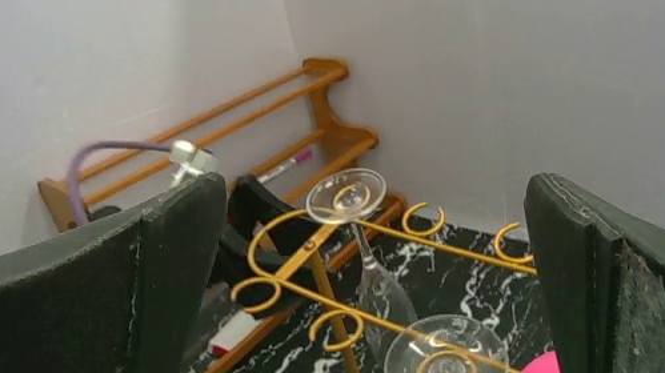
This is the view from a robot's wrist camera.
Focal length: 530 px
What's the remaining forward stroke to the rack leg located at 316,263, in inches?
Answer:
I'd say 4.0 in.
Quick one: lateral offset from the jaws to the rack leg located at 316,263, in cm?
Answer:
Best guess: 6.2 cm left.
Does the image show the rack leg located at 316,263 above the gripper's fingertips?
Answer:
No.
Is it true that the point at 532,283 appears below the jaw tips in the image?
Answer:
Yes.
